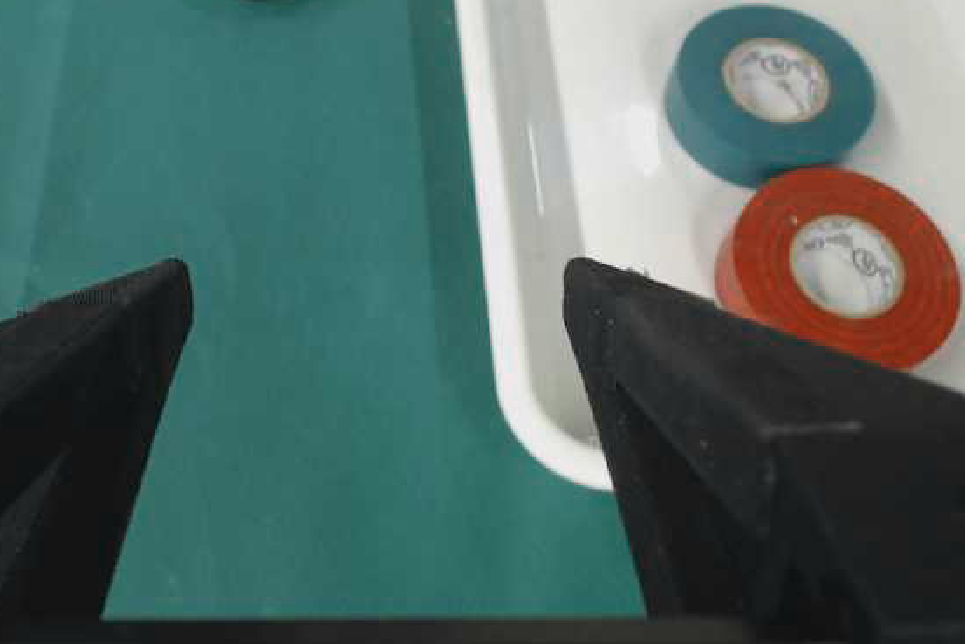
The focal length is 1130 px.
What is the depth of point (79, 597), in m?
0.118
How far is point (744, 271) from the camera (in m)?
0.360
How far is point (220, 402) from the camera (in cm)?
34.6
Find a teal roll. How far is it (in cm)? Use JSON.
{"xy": [704, 112], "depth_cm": 39.2}
